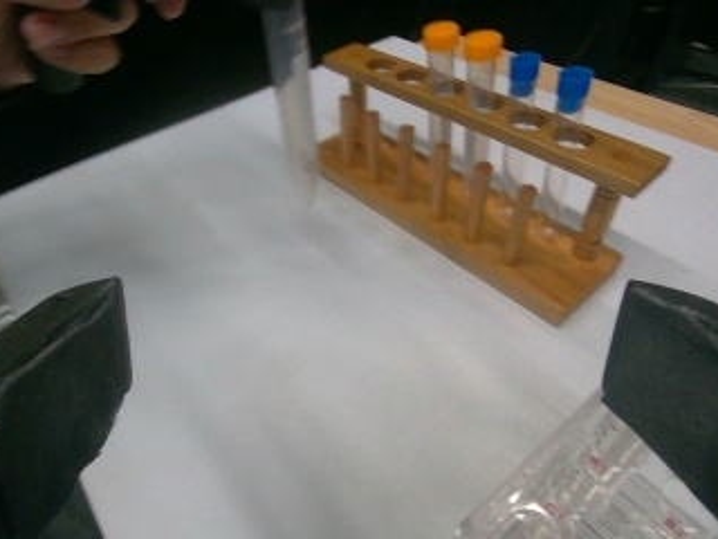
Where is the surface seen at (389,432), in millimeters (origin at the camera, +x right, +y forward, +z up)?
(15, 252, -83)

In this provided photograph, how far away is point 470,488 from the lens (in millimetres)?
233

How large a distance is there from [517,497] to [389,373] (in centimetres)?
12.2

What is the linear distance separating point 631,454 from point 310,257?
226mm

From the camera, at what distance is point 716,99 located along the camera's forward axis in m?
1.683

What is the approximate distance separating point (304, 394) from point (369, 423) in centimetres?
3.9

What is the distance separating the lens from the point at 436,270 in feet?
1.088

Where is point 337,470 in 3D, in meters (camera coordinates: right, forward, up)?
(-0.011, 0.238, -0.098)

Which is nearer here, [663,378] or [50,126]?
[663,378]

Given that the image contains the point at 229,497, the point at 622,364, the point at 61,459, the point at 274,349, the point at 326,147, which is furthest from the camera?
the point at 326,147

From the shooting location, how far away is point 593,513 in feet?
0.524

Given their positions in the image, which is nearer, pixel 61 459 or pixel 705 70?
pixel 61 459

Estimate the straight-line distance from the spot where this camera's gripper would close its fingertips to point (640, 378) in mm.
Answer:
57

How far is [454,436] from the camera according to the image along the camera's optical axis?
0.251 meters

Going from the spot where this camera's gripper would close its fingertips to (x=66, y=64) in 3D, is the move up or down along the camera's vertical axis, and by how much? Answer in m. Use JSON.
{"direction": "up", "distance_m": 0.105}

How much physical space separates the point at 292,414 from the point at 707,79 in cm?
209.5

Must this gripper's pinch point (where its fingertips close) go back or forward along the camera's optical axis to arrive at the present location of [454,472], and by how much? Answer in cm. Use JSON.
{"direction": "forward", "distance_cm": 12.5}

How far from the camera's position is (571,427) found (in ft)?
0.578

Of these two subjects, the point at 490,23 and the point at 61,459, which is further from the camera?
the point at 490,23

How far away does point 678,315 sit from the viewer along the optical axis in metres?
0.076

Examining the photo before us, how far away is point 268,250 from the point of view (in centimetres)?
34.9

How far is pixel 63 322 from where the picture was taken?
6.7 cm

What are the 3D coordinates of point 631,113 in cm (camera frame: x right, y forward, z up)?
(26.6, 50.2, 15.3)

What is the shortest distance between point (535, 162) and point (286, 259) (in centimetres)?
23.1

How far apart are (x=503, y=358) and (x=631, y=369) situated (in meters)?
0.206

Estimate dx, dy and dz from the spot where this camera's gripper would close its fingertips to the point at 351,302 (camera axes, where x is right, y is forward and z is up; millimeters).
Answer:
(-4, 201, -14)

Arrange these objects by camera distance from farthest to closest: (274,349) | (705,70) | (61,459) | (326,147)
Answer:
(705,70), (326,147), (274,349), (61,459)
